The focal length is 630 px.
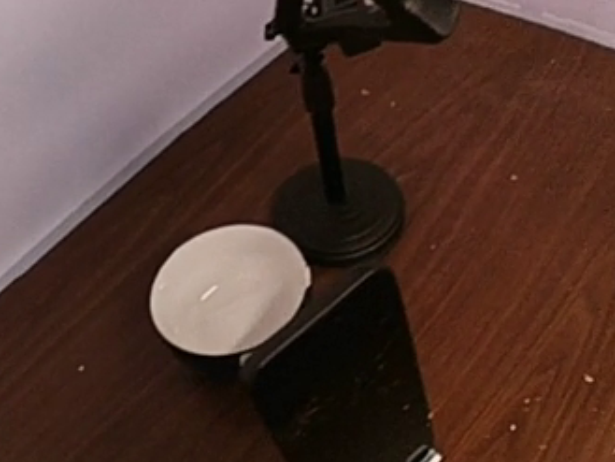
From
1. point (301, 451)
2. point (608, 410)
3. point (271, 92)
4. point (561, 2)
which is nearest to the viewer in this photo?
point (301, 451)

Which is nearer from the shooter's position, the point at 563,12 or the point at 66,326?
the point at 66,326

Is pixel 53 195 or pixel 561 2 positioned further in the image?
pixel 561 2

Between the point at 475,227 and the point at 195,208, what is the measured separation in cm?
25.1

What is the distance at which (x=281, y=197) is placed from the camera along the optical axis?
54.3cm

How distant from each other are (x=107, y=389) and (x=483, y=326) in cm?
28.9

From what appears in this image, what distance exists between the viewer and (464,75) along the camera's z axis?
2.099ft

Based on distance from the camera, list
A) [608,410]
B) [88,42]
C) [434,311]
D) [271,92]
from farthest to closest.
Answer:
[271,92] → [88,42] → [434,311] → [608,410]

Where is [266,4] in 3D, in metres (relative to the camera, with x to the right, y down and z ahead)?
(-0.044, -0.268, 0.712)

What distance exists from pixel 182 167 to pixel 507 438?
0.396 meters

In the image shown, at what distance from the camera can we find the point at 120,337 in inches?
19.24

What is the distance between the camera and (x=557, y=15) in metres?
0.733

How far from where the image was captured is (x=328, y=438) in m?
0.251

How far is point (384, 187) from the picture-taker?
53.0 centimetres

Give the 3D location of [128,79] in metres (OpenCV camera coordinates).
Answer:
(-0.178, -0.154, 0.602)

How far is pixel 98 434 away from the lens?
1.421ft

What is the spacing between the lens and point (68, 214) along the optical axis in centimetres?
60.3

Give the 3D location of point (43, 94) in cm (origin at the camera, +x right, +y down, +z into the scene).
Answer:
(-24.0, -12.8, 53.4)

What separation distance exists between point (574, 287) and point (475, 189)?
125 mm

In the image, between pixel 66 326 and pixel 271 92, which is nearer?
pixel 66 326

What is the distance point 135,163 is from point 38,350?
233 millimetres

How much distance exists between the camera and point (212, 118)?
0.655m

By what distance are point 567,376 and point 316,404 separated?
25.4 cm
